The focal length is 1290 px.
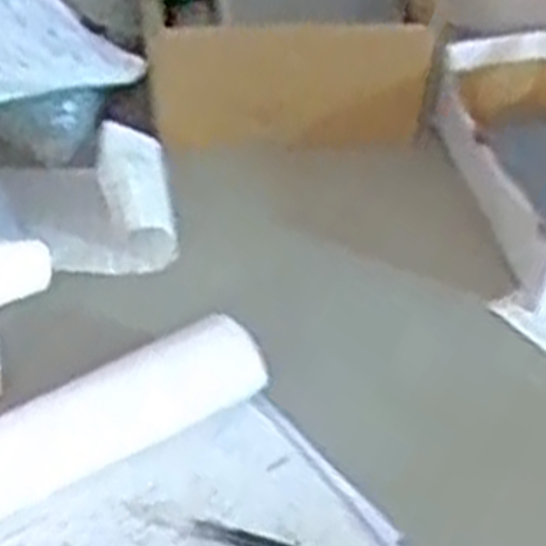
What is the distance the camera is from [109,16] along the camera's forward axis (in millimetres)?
1022

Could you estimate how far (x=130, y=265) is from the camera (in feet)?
3.01

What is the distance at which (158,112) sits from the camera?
102.2 cm

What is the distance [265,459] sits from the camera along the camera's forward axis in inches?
30.60

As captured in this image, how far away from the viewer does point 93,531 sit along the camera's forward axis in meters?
0.72

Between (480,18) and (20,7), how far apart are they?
470 mm

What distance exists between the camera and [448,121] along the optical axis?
40.76 inches

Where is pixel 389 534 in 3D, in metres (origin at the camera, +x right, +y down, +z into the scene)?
(0.066, 0.148, 0.737)

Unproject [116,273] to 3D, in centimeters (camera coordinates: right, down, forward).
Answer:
(-10.9, 0.0, 89.7)

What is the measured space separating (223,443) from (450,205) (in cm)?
28.0

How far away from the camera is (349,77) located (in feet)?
3.50

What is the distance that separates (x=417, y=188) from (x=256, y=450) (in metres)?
0.26

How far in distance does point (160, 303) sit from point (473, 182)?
0.844 ft

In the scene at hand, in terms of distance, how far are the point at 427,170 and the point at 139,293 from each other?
249 mm

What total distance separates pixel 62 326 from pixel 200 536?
7.49 inches

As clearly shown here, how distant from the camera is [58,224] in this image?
94.3 centimetres

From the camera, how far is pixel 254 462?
2.546 feet

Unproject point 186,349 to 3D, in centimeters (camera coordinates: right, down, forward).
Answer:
(-5.5, 4.9, 82.4)
